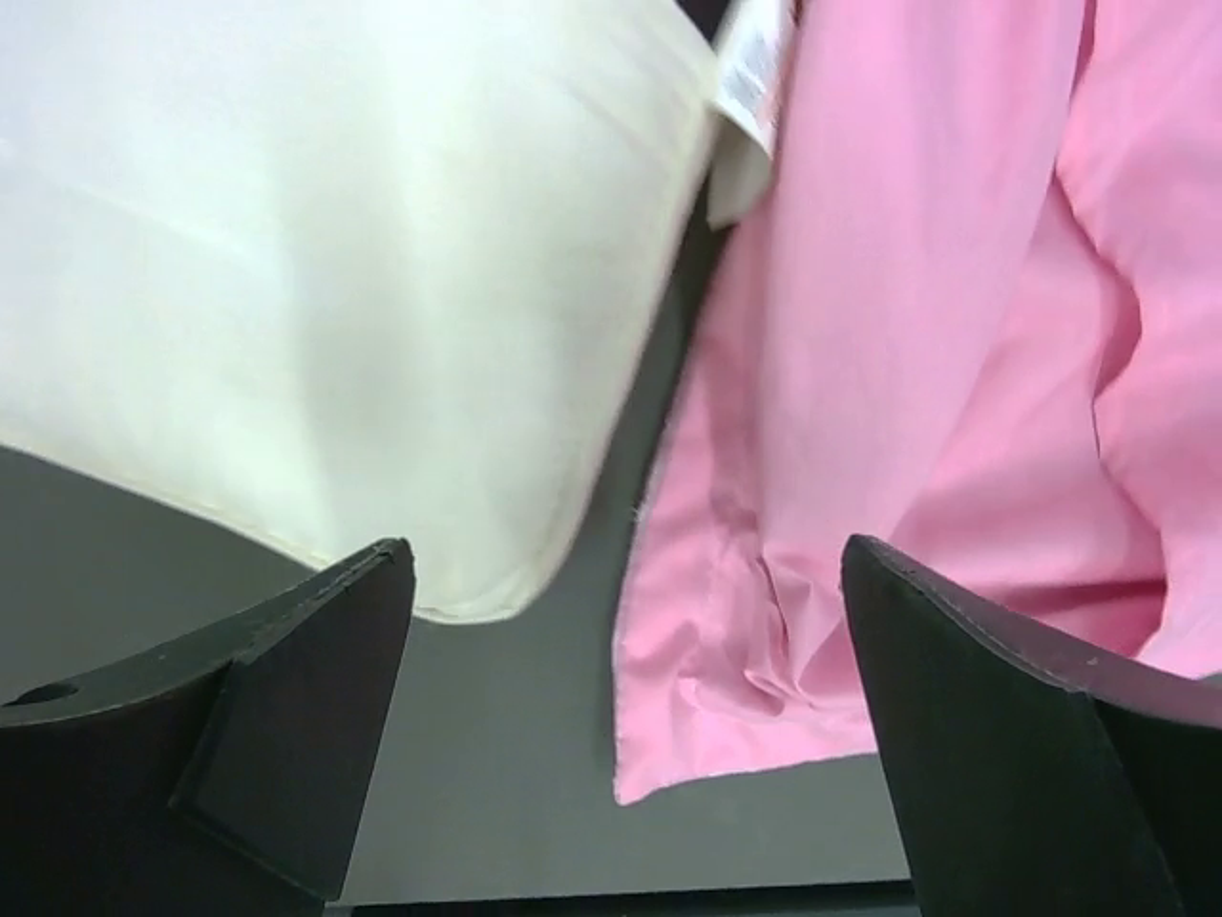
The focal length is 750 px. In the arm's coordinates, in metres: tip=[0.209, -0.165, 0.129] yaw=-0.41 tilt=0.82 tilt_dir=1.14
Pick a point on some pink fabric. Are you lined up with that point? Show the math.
Pink fabric: pixel (957, 362)
Where the gripper would land if lowered vertically: (620, 497)
Error right in the image ≈ 0.101 m
Error up in the image ≈ 0.045 m
Image right, in the arm's axes = (cos(yaw), sin(yaw)) = (cos(-0.41), sin(-0.41)) = (0.917, -0.399)
Image up, in the arm's axes = (-sin(yaw), cos(yaw)) = (0.399, 0.917)
Move = error right × image right + error up × image up = 0.101 × (0.917, -0.399) + 0.045 × (0.399, 0.917) = (0.111, 0.001) m
New position = tip + move = (0.209, -0.165) + (0.111, 0.001) = (0.320, -0.164) m
Length of the move = √(0.111² + 0.001²) = 0.111 m
Lined up (within 0.02 m)? 0.111 ≥ 0.02, so no
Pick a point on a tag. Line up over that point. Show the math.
Tag: pixel (760, 27)
Where the gripper would land if lowered vertically: (620, 497)
Error right in the image ≈ 0.035 m
Error up in the image ≈ 0.127 m
Image right, in the arm's axes = (cos(yaw), sin(yaw)) = (cos(-0.41), sin(-0.41)) = (0.917, -0.399)
Image up, in the arm's axes = (-sin(yaw), cos(yaw)) = (0.399, 0.917)
Move = error right × image right + error up × image up = 0.035 × (0.917, -0.399) + 0.127 × (0.399, 0.917) = (0.083, 0.102) m
New position = tip + move = (0.209, -0.165) + (0.083, 0.102) = (0.292, -0.063) m
Length of the move = √(0.083² + 0.102²) = 0.132 m
Lined up to begin with (within 0.02 m)? 0.132 ≥ 0.02, so no
